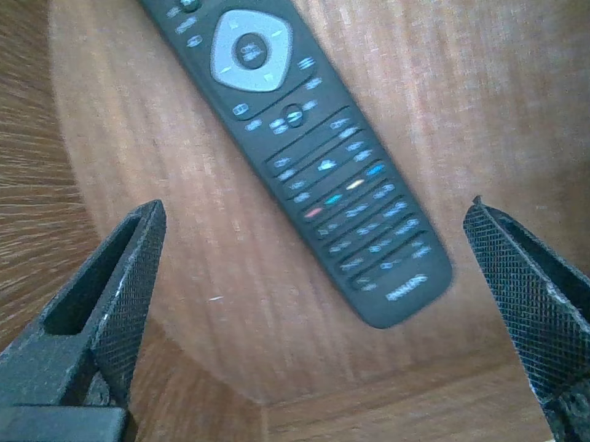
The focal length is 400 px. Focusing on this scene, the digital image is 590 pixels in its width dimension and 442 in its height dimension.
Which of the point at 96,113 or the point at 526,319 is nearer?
the point at 526,319

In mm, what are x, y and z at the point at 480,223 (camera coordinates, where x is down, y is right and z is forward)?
(1, 49, 107)

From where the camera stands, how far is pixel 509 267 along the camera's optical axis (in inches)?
3.67

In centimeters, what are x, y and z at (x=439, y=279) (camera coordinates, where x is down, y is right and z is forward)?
(2.6, 6.4, 17.9)

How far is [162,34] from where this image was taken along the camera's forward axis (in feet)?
0.521

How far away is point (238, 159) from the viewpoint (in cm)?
18.4

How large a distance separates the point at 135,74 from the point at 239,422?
165 millimetres

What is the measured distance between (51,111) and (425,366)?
0.212 metres

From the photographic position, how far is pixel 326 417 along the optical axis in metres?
0.180

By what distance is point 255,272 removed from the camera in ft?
0.627

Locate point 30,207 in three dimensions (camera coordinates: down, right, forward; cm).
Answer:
(-0.5, -9.5, 13.6)

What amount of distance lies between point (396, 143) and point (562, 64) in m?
0.084

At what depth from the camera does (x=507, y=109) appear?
7.32 inches

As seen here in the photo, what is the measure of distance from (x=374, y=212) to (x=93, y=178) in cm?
12.9

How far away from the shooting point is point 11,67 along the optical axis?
14.2cm

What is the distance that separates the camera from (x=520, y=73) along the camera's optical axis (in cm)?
18.4

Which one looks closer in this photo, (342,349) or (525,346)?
(525,346)

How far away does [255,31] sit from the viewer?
156 mm

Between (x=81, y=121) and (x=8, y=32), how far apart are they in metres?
0.044

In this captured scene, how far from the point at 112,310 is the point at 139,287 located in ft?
0.051
